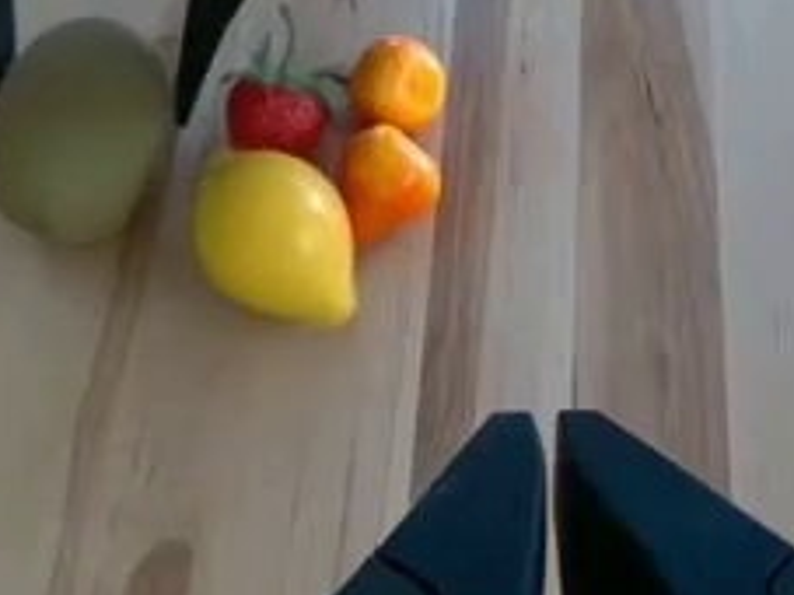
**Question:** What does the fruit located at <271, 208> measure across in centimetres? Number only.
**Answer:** 4.4

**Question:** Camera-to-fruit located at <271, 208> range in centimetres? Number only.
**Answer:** 32.1

